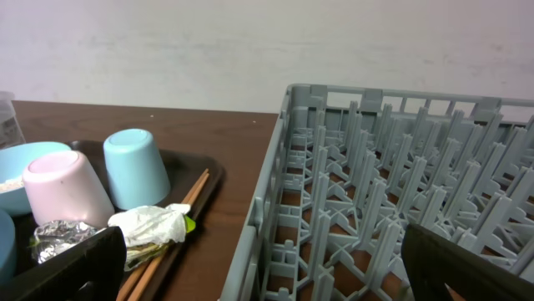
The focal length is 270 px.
<question>If this photo were printed on thin paper and viewed from the front, which side would the large blue bowl at (17,155) be on, right or left?</question>
<answer>left</answer>
<question>Is a left pan the correct fix for the large blue bowl at (17,155) being off-centre?</question>
<answer>yes</answer>
